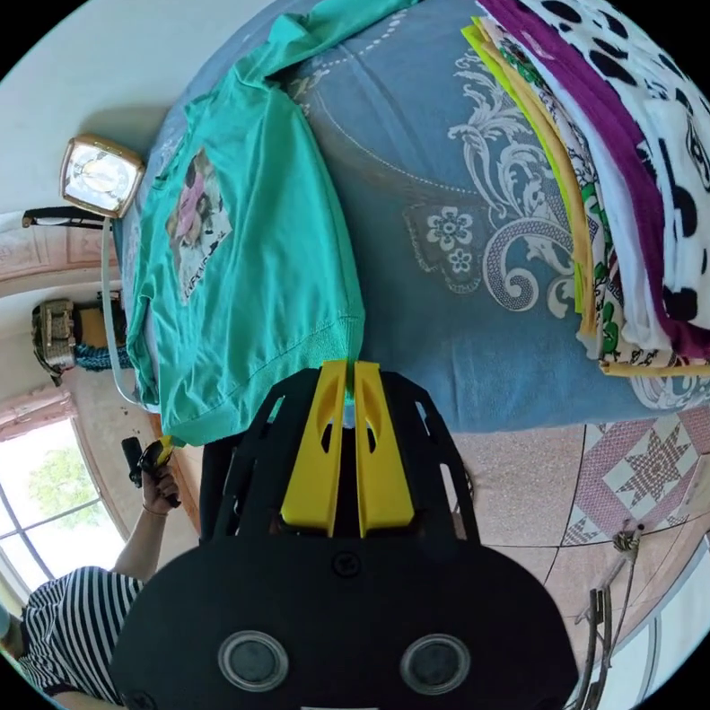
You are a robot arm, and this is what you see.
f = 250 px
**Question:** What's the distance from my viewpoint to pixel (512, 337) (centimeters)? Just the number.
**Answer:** 17.4

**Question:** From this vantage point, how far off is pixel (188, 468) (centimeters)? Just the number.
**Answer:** 246.2

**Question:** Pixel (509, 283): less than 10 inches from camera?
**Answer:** yes

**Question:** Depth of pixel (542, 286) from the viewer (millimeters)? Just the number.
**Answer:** 157

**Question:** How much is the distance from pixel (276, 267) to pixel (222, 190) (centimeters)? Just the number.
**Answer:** 22.4

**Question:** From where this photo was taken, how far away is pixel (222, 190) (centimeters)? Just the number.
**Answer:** 34.3

